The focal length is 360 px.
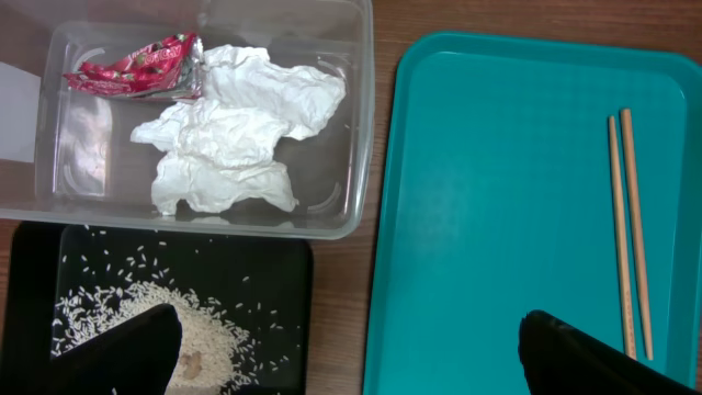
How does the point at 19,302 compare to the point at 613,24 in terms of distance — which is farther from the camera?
the point at 613,24

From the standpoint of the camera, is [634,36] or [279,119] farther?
[634,36]

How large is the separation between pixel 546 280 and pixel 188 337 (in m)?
0.354

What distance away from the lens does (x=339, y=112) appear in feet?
1.146

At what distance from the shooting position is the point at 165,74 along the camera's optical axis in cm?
31.7

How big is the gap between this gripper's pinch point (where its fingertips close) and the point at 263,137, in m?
0.241

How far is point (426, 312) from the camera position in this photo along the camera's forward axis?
0.346 m

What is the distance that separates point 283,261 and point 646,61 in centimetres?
40.6

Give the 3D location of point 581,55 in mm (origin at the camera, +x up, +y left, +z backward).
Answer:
(141, -226, -347)

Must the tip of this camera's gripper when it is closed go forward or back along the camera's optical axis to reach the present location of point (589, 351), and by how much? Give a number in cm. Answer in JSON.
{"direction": "back", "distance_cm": 2.5}

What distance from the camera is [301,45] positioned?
34.7 cm

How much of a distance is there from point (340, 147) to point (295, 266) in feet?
0.405

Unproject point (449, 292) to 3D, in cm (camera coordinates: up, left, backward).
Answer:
(-9.1, -9.4, -34.7)

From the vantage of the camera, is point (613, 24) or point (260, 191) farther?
point (613, 24)

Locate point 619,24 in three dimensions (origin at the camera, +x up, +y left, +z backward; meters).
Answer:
(0.176, -0.269, -0.356)

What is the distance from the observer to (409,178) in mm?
351

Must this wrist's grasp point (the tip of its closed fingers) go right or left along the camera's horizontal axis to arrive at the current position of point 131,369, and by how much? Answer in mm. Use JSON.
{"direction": "left", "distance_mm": 46}

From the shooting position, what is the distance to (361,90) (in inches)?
9.90

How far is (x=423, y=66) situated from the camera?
0.354m

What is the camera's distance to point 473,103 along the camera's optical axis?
1.157 feet

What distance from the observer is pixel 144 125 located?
0.328 meters

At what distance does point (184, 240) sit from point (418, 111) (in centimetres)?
26.3

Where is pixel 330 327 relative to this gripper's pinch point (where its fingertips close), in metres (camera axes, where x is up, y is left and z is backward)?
(-0.092, 0.020, -0.253)

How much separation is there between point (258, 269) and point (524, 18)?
0.366m

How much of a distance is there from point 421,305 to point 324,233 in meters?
0.119
